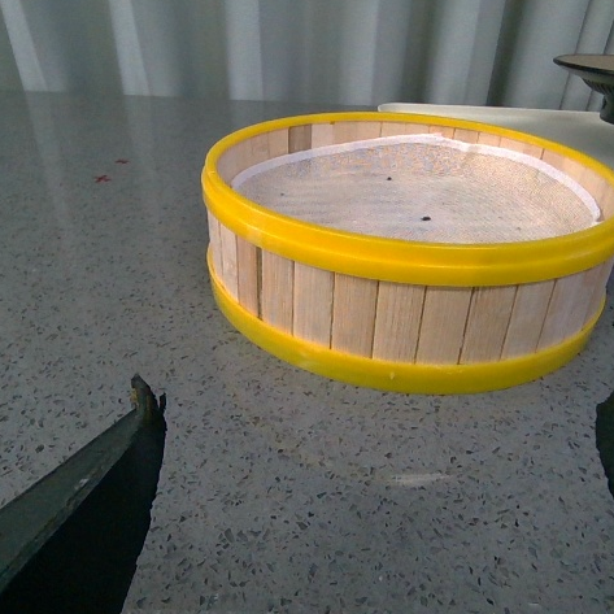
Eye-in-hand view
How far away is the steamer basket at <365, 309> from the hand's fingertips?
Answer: I'd put it at 4 inches.
